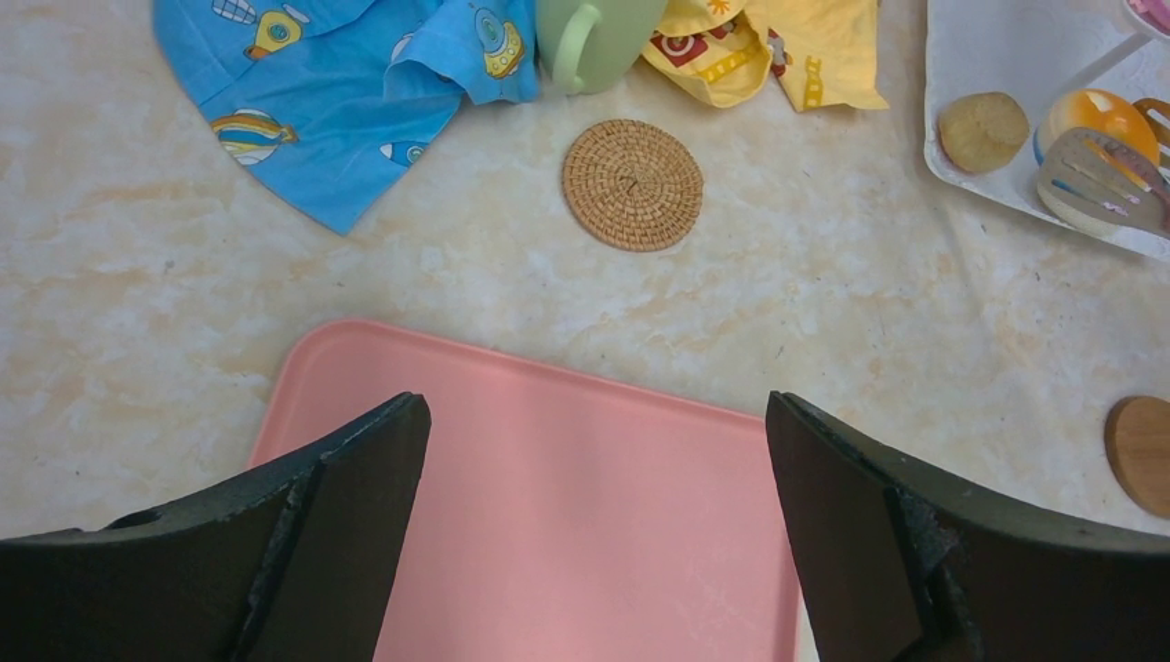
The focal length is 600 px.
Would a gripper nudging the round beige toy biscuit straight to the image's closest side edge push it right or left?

right

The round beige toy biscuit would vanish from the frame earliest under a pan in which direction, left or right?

left

